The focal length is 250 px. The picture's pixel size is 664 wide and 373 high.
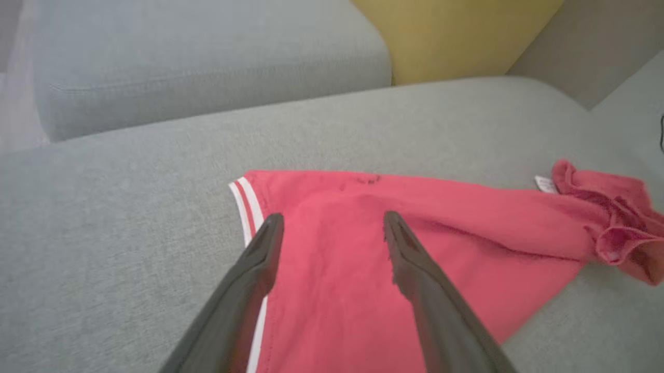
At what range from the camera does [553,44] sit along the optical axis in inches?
20.82

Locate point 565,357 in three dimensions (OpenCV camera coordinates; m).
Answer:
(0.176, 0.121, 0.181)

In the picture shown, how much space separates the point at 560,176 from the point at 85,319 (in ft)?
1.342

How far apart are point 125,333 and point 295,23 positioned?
455 millimetres

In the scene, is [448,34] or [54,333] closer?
[54,333]

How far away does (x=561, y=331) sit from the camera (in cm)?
19.1

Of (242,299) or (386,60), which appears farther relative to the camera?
(386,60)

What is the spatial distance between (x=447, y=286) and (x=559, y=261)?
208mm

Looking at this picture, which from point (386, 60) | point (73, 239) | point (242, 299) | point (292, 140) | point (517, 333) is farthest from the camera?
point (386, 60)

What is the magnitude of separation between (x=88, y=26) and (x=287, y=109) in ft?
0.978

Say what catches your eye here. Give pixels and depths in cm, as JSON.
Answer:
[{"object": "yellow upholstered backrest", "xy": [451, 36], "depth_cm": 44.5}, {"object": "small white tag", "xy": [544, 183], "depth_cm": 27.7}]

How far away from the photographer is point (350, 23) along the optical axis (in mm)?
466

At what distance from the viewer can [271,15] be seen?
39.8 centimetres

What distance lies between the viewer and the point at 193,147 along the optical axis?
224mm

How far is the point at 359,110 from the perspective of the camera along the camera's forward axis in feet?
0.987

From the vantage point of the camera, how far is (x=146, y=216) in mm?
178

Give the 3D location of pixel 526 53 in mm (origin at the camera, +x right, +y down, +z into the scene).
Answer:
(458, -343, 577)

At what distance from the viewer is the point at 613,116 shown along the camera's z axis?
2.087 feet
